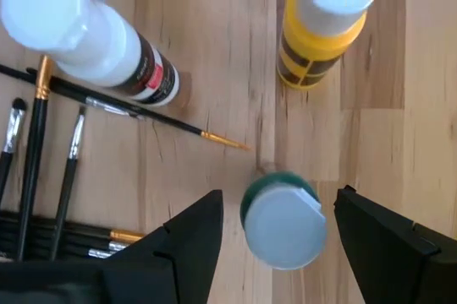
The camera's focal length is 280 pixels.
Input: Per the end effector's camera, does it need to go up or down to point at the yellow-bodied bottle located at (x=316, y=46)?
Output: up
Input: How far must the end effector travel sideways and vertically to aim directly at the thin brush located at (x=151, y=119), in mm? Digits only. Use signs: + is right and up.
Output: (-84, +11)
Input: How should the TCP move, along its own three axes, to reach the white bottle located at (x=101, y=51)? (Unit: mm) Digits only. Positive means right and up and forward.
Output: (-72, +56, +17)
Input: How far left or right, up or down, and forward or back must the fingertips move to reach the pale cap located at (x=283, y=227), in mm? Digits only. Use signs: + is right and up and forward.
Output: (-1, -6, -10)
